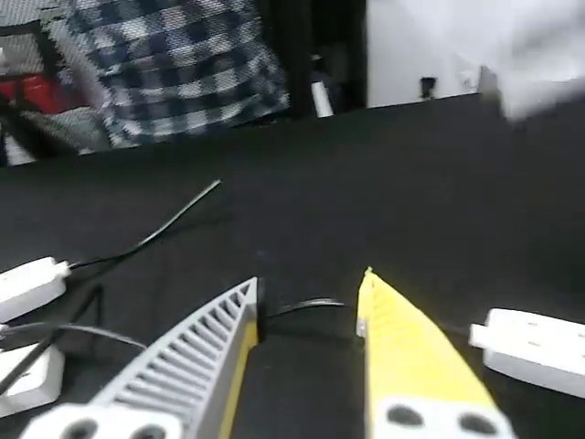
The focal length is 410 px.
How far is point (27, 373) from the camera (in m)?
0.222
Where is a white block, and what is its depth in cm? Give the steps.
Location: (534, 342)
Edge pixels: (523, 380), (538, 314)
Apparent size = sqrt((538 - 523)**2 + (380 - 314)**2) = 68 px
Real size ~ 3.3 cm
Depth = focal length * real size / apparent size = 410 * 3.3 / 68 = 19.9 cm
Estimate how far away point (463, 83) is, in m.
1.431
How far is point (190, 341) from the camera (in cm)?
9.7
